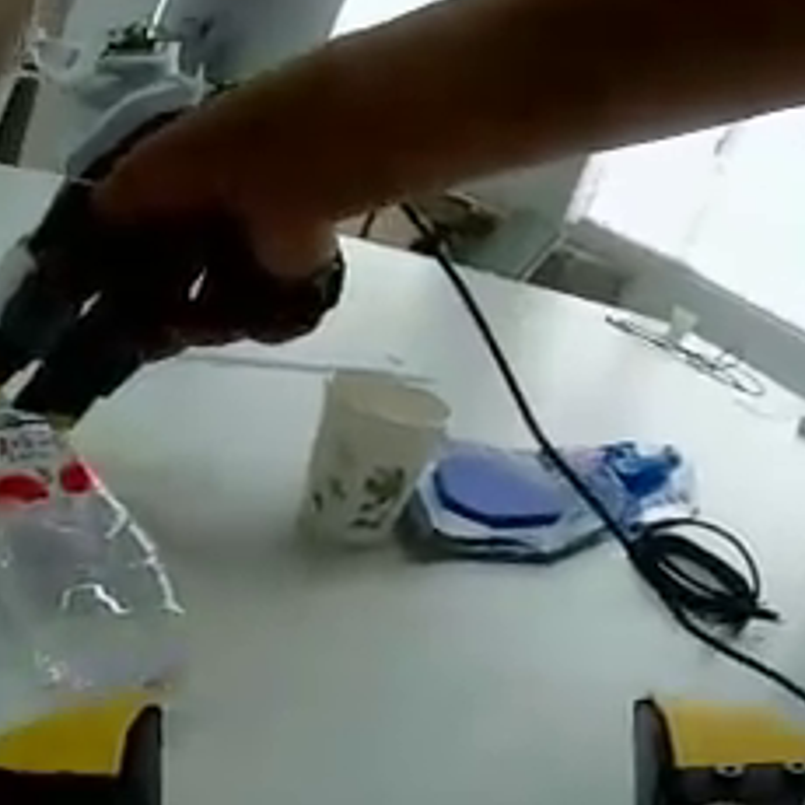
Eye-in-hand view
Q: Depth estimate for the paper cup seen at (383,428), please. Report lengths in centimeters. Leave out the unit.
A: 36.4
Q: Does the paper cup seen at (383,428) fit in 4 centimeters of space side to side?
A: No
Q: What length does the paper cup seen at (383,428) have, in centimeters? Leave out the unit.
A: 9.4
